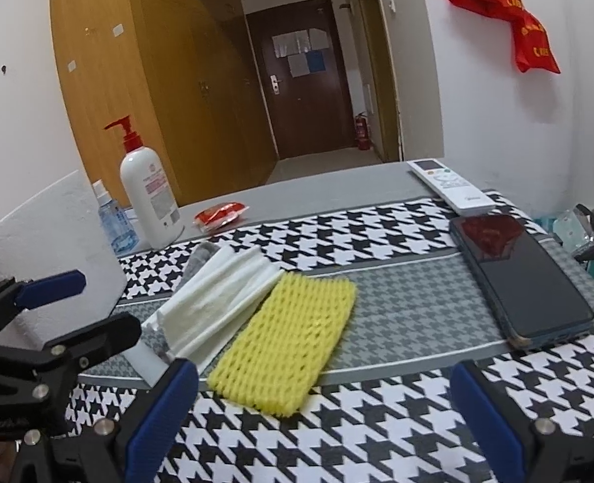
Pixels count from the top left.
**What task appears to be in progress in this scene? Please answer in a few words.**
Picking up tabletop items

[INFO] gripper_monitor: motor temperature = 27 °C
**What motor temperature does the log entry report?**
The log entry reports a motor temperature of 27 °C.

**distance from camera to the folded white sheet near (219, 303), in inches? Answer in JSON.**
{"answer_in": 9}

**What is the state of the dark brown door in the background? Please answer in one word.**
Shut

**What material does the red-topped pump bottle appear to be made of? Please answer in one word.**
Plastic

